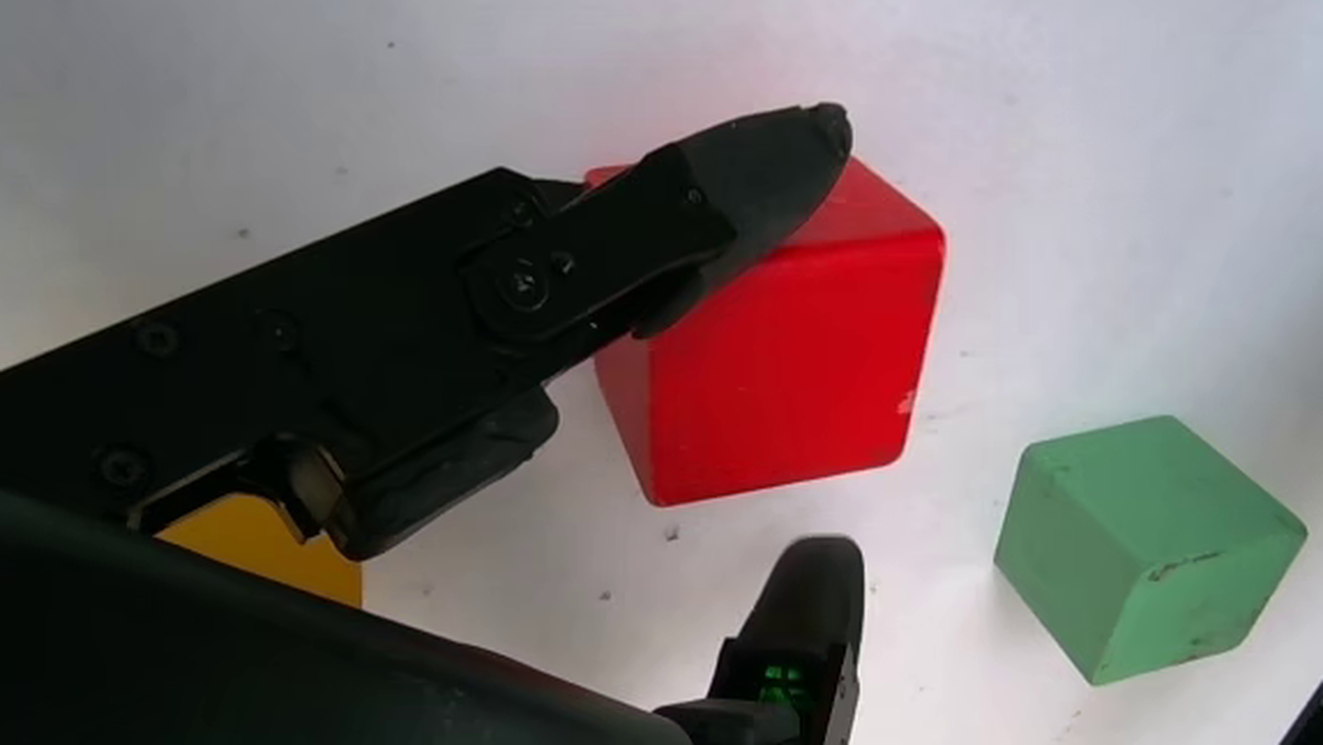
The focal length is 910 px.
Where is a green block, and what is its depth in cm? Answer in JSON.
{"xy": [1142, 545], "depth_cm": 21.2}
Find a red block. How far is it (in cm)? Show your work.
Pixel: (787, 381)
Edges: (644, 486), (940, 258)
Apparent span = √((940 - 644)² + (486 - 258)²) = 374 px
Actual span ≈ 5.8 cm
Depth = focal length · actual span / apparent span = 910 · 5.8 / 374 = 14.1 cm
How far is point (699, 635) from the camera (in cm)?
25.8
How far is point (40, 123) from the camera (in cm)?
13.8
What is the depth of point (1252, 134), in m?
0.195
